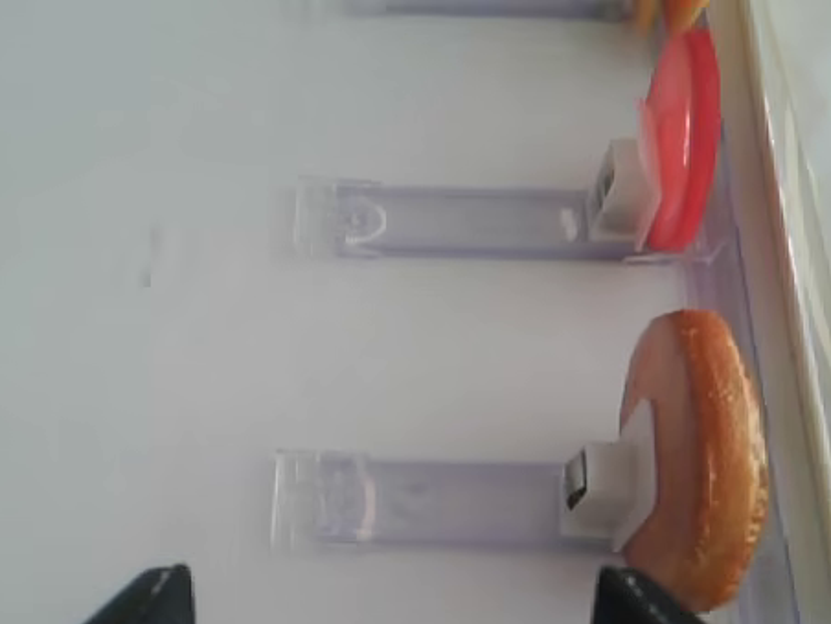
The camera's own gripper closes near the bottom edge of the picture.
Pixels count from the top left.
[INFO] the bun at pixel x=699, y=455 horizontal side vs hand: right
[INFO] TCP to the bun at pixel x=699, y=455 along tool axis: 12 cm
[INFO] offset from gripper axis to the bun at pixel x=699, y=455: 9 cm to the right, 4 cm down
